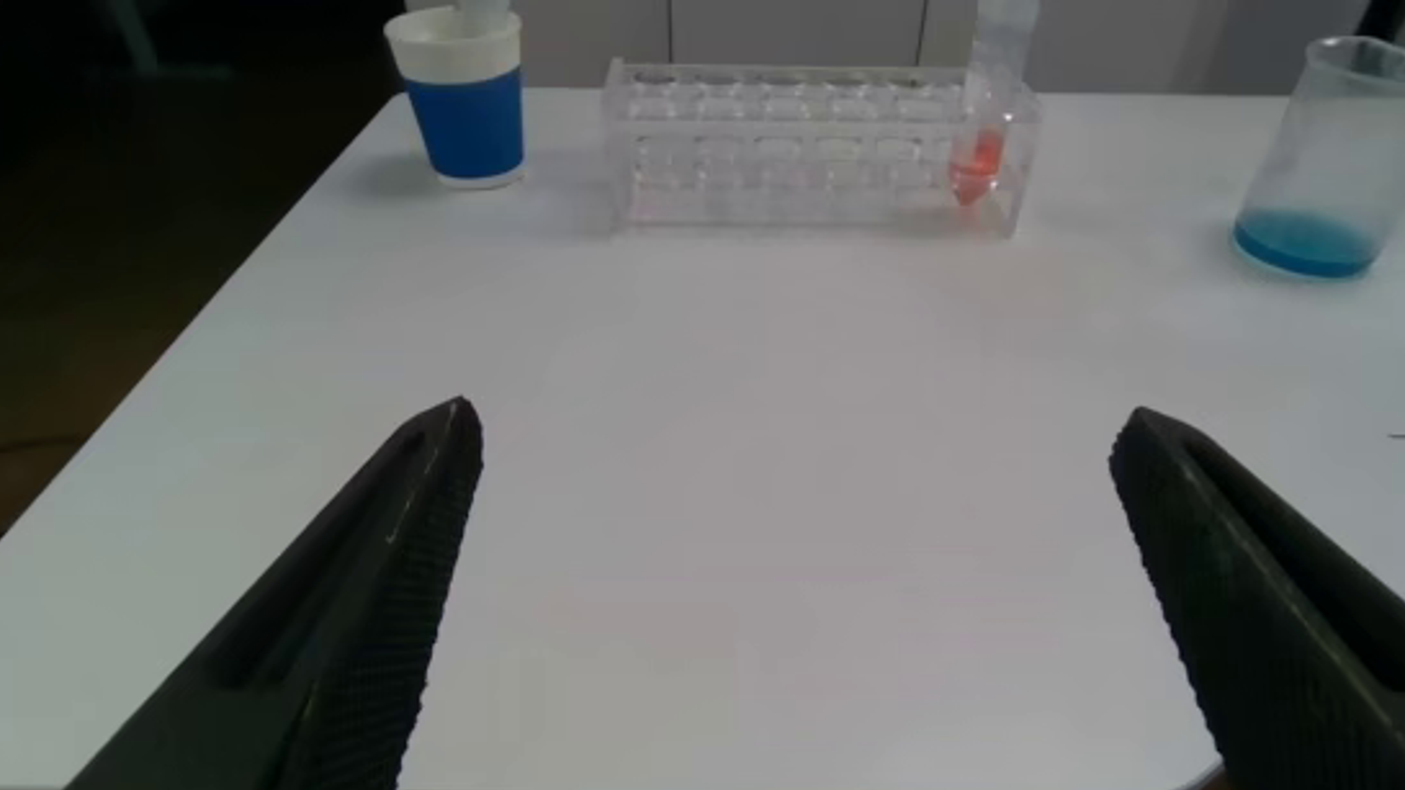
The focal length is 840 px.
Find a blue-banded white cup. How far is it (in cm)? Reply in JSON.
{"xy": [461, 68], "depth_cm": 47.2}
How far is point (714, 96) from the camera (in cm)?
46.7
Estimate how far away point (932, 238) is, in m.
0.48
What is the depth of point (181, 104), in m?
2.70
